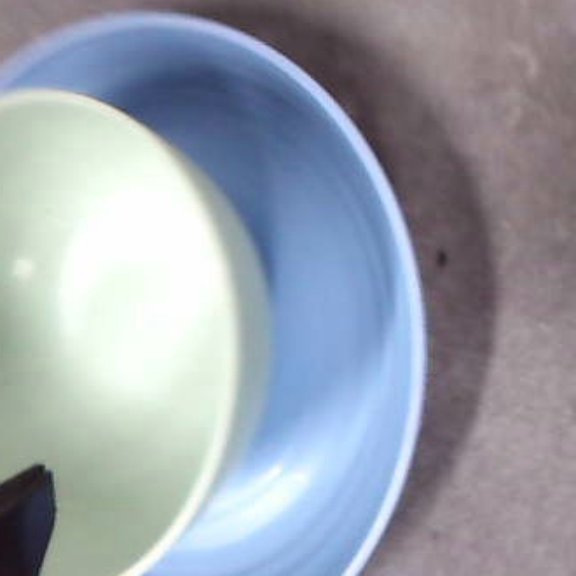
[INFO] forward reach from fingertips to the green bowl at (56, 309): 0.151 metres
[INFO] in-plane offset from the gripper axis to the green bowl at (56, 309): left 0.094 metres / down 0.031 metres
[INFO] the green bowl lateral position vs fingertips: left 0.094 metres
